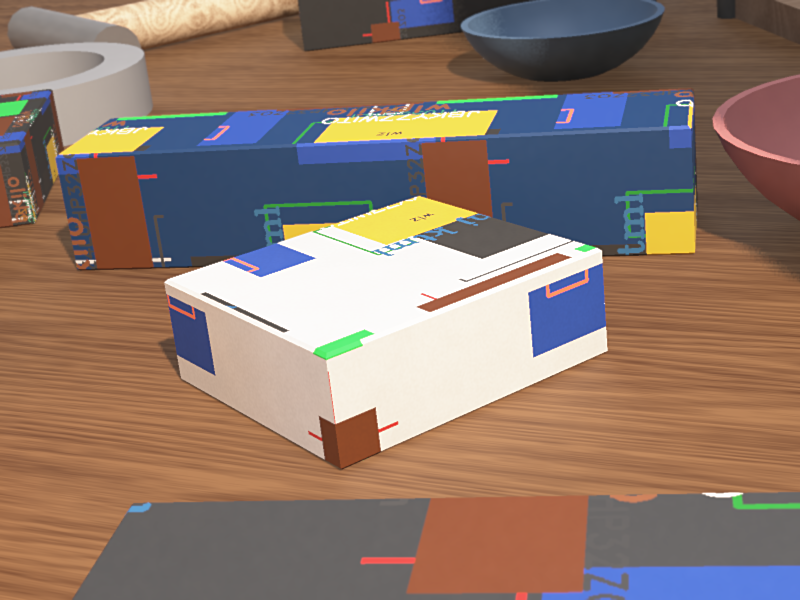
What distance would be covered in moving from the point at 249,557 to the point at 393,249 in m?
0.151

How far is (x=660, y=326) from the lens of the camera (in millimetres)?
364

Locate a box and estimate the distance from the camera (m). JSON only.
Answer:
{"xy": [380, 159], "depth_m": 0.417}

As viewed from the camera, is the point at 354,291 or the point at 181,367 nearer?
the point at 354,291

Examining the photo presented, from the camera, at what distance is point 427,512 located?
0.731 feet

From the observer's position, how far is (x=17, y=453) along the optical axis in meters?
0.335

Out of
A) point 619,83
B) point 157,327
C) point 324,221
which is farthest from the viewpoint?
point 619,83

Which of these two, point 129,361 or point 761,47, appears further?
point 761,47

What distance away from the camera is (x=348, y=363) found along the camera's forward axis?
0.997ft

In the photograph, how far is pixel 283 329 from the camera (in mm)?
315

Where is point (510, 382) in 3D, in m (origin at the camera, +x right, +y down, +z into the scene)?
(0.026, 0.019, 0.334)

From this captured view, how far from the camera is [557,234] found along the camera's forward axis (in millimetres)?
414

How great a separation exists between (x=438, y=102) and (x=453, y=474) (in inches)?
6.91

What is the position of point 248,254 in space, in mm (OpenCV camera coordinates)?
(-38, -11, 364)

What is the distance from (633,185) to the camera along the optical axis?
0.404 m

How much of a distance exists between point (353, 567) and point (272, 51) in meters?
0.562

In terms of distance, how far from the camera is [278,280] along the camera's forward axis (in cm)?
34.5

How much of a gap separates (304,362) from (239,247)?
0.135 metres

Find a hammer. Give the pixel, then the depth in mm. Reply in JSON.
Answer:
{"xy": [144, 22], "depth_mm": 766}
